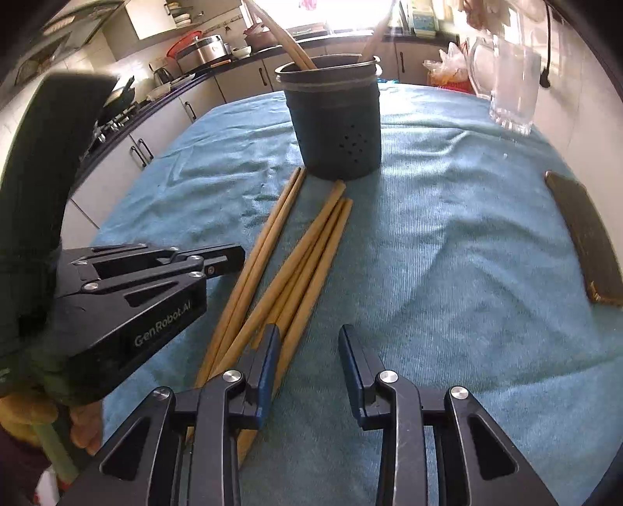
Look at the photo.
the surface at [314, 215] vs the surface at [258, 305] nearer	The surface at [258, 305]
camera-to-surface at [333, 190] distance	19 centimetres
the surface at [273, 469] to the surface at [153, 360] straight line	12 centimetres
depth to the surface at [273, 469]	9 centimetres
the surface at [333, 190] to the surface at [258, 305] straight line	11 centimetres
